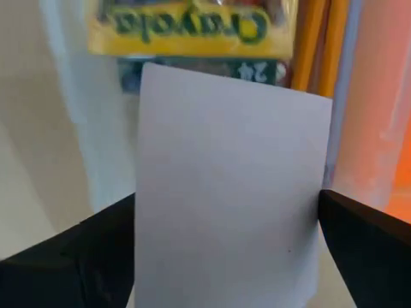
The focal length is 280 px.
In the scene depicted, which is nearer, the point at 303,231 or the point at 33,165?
the point at 303,231

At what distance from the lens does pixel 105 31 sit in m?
0.09

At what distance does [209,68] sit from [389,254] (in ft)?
0.26

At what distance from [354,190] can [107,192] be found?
13.8 centimetres

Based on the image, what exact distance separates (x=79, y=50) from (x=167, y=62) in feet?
0.18

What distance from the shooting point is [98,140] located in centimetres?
14.5

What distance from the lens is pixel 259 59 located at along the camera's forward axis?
9.8cm

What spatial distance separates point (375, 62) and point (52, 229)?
0.20 m

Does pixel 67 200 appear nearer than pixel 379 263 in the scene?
No

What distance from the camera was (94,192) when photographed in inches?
6.14

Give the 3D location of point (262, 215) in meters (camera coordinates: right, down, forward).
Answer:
(0.019, 0.020, 0.091)

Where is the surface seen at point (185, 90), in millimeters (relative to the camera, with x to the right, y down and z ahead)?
(-5, -17, 76)

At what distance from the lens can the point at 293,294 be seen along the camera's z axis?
0.10 metres

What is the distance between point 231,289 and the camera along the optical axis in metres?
0.09

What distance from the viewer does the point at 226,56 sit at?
98mm

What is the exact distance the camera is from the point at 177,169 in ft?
0.25

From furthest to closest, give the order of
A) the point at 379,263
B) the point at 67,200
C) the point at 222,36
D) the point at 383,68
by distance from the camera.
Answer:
the point at 67,200 → the point at 383,68 → the point at 222,36 → the point at 379,263
